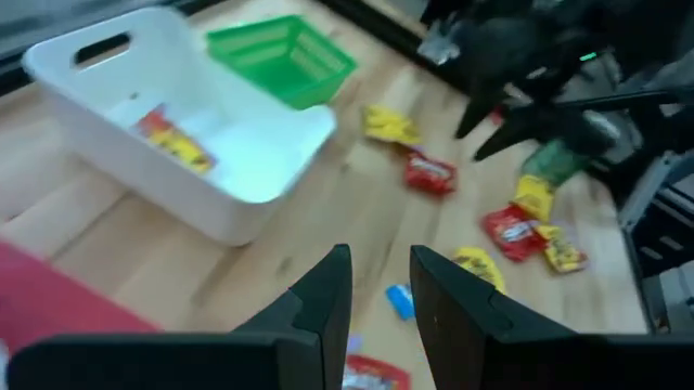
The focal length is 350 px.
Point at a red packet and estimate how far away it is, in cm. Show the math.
Pixel: (506, 223)
Edges: (498, 211), (530, 254)
Apparent size = sqrt((530 - 498)**2 + (254 - 211)**2) = 54 px
Physical size ~ 6.6 cm
Depth = focal length * physical size / apparent size = 350 * 6.6 / 54 = 42.8 cm
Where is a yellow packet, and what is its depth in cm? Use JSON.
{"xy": [471, 258], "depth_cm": 38.7}
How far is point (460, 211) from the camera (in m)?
0.441
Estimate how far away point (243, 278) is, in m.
0.284
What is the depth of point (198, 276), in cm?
27.0
